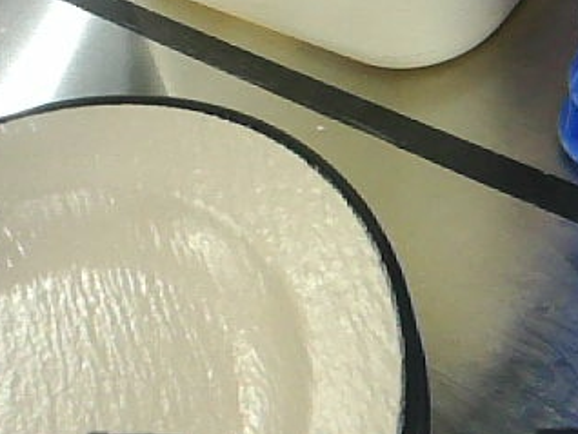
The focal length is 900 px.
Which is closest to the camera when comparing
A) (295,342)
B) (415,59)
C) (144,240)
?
(295,342)

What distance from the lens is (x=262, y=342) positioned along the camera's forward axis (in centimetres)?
26.8

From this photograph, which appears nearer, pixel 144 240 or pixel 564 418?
pixel 564 418

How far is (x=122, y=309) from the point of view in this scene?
288mm

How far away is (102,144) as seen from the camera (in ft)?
1.018

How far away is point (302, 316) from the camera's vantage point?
260 mm

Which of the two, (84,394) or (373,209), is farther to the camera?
(373,209)

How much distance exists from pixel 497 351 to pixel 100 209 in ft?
0.455

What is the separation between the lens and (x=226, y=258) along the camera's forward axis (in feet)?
0.937

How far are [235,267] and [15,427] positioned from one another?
0.080 metres

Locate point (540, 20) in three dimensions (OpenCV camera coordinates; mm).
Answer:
(104, -81, 370)

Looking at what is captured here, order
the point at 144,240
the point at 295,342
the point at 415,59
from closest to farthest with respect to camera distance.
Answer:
the point at 295,342 → the point at 144,240 → the point at 415,59

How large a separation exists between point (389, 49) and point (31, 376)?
185 mm

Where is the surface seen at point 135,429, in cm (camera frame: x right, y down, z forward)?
(-4.4, 6.2, 26.3)

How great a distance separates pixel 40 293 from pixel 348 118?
13.5cm

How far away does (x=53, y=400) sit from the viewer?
10.74 inches

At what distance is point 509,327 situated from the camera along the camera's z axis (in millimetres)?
283

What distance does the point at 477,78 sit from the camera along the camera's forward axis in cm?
35.7

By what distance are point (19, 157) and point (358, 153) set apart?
12.2 centimetres

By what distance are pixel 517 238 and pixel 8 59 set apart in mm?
263

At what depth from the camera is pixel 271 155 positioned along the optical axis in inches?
11.29

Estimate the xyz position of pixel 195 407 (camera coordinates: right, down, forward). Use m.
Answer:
(-0.027, 0.056, 0.262)

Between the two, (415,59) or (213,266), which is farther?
(415,59)
